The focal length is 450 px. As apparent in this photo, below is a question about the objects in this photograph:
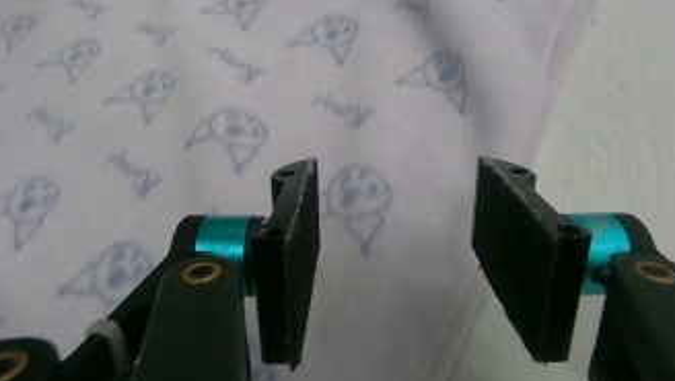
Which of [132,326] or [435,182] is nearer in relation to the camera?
[132,326]

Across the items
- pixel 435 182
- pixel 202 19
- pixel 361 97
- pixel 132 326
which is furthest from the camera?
pixel 202 19

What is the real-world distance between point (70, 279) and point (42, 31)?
15.0 cm

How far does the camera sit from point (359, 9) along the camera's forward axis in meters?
0.191

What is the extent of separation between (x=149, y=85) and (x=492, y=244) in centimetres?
15.7

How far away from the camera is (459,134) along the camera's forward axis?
14.5 cm

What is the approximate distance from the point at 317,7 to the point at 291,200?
0.464 ft

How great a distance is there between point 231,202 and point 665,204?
0.421 ft

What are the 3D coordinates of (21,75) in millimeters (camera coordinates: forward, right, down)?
(208, -146, -53)

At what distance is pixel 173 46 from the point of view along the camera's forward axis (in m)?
0.199

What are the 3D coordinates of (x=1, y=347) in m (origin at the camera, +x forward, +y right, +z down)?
(0.057, -0.041, 0.019)

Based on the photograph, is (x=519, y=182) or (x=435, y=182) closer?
(x=519, y=182)

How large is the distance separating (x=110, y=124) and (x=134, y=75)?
2.8cm

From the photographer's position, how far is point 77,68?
0.203m

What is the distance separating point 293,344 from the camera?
0.249 ft

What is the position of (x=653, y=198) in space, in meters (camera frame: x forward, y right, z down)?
(0.122, 0.089, 0.002)

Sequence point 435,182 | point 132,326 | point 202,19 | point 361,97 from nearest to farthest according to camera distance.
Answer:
1. point 132,326
2. point 435,182
3. point 361,97
4. point 202,19

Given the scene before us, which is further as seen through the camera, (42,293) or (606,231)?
(42,293)

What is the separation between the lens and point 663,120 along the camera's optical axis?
0.135 m

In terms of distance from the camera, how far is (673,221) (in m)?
0.118

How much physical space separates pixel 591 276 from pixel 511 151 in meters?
0.071

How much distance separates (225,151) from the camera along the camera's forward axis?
0.525ft

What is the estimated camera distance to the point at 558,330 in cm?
7.1
